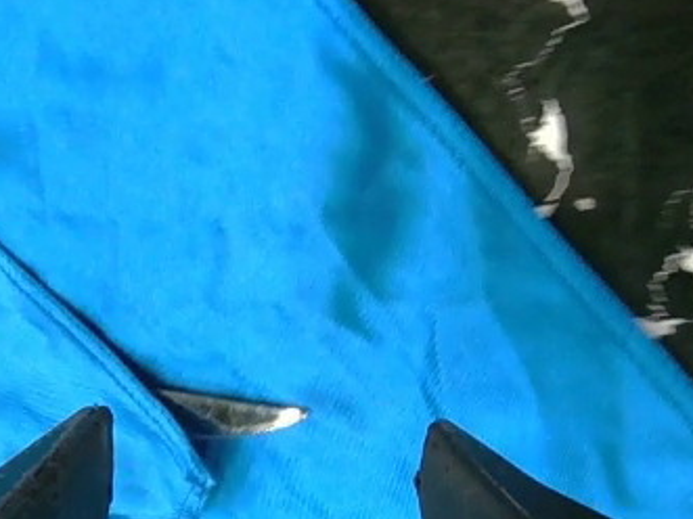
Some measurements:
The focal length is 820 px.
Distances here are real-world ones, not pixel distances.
<question>What's the as-the-crow-flies distance from the point at (x=336, y=492) to the point at (x=310, y=450)?</question>
<answer>0.6 inches</answer>
<question>Give the range difference of the point at (x=91, y=298) relative to the point at (x=426, y=319).</question>
<answer>1.5 inches</answer>
<question>What's the range from the camera to the point at (x=493, y=80)?</question>
<answer>8.4 inches</answer>
<question>Guess how far the point at (x=310, y=450) is from the lens.</question>
<answer>9.5 inches</answer>
<question>At what distance from the camera does the point at (x=336, y=492) appear?</question>
<answer>9.5 inches</answer>
<question>Along the viewing direction, how far away is the point at (x=105, y=294)?</question>
<answer>10.3 inches</answer>
<question>At what distance from the camera does the point at (x=120, y=392) appear?</question>
<answer>10.1 inches</answer>
<question>Find the real distance, not the image one, between the point at (x=91, y=298) and the point at (x=426, y=319).</question>
<answer>4.4 inches</answer>
